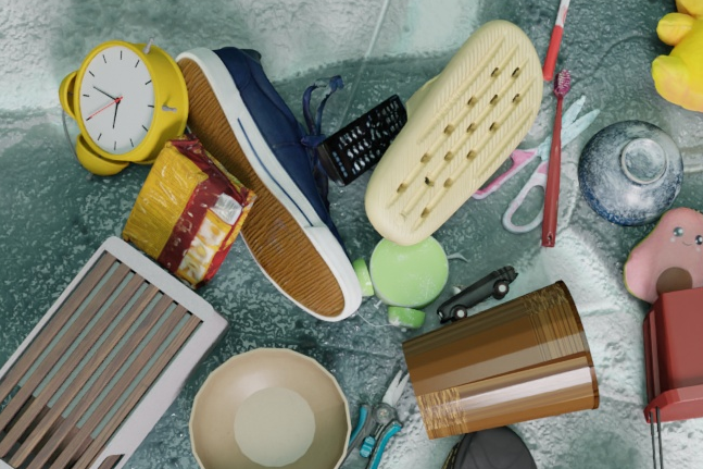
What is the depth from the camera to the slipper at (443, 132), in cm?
100.7
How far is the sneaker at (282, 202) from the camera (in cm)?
98.8
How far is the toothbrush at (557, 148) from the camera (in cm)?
104.1
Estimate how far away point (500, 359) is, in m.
0.914
